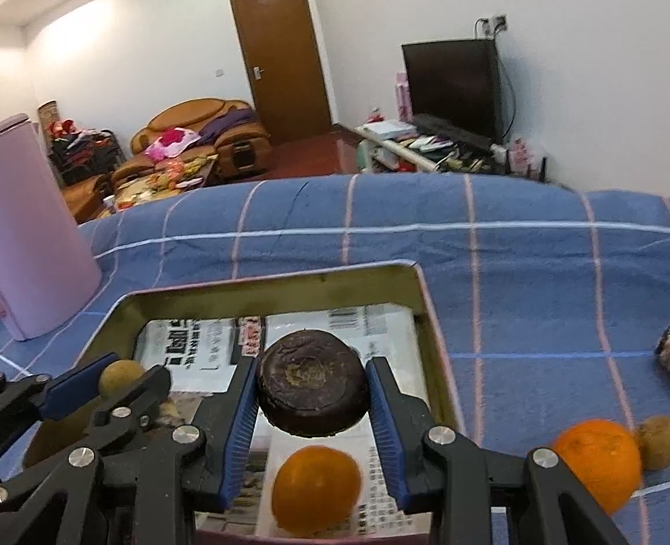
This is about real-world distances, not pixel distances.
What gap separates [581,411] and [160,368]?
0.707 feet

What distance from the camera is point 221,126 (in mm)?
3088

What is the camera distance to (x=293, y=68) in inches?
144.26

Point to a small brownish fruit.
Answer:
(659, 441)

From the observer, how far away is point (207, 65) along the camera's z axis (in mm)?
3360

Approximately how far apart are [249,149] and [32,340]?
2.983 meters

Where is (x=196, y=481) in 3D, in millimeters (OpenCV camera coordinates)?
(-28, 44, 62)

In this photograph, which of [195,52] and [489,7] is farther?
[195,52]

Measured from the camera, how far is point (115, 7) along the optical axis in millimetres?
2637

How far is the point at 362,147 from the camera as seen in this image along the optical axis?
2396 millimetres

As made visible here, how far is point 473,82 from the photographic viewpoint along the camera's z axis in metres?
1.262

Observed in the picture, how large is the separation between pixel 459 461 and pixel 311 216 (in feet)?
0.728

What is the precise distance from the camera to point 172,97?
3.397 metres

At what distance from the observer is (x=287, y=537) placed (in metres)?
0.120

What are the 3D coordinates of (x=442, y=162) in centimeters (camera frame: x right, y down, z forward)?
(45.0, -45.1, 138.9)

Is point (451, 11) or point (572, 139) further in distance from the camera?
point (451, 11)

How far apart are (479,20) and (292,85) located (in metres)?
3.008

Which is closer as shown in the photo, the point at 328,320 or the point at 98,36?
the point at 328,320
